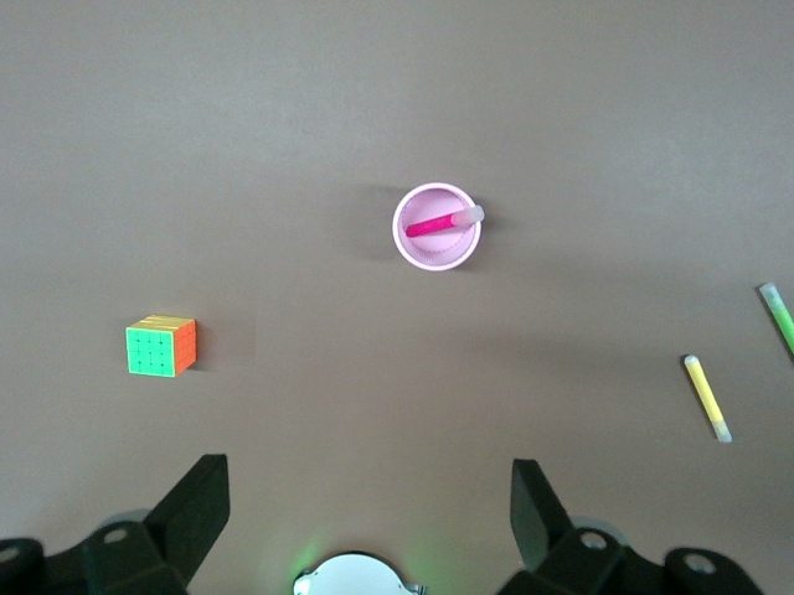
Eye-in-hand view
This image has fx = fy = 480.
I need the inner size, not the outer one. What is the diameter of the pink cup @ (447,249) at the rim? approx. 8.2 centimetres
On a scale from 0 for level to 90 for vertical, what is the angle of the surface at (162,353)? approx. 2 degrees
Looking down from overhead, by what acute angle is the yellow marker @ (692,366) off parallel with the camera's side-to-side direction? approx. 61 degrees
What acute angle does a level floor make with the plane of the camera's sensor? approx. 14 degrees
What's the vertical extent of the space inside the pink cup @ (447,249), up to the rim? approx. 9.3 centimetres
